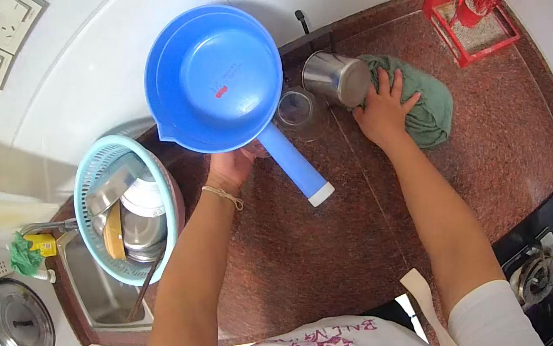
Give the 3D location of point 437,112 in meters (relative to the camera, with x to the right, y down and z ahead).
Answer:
(0.312, -0.114, 0.416)

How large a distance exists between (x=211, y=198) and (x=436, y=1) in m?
0.61

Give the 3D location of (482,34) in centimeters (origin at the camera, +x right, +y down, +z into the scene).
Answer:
(46.7, -31.6, 38.0)

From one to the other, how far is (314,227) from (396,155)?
21.5 cm

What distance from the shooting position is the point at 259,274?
0.52 meters

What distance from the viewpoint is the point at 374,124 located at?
40.6 cm

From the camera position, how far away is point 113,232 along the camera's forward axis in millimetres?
400

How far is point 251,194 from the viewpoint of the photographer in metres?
0.53

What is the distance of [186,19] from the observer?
0.822 ft

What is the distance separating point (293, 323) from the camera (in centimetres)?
49.2

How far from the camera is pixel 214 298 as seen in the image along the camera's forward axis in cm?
32.8

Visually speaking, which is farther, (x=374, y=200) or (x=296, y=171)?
(x=374, y=200)

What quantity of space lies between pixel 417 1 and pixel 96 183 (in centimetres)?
81.7

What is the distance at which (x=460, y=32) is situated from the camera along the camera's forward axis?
400 mm

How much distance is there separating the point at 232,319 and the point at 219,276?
265 mm

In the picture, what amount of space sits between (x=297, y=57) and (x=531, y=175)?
0.59m

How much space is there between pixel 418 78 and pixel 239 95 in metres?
0.34

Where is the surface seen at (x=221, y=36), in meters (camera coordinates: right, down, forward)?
(-0.086, -0.193, 0.326)

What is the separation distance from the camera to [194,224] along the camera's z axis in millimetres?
360
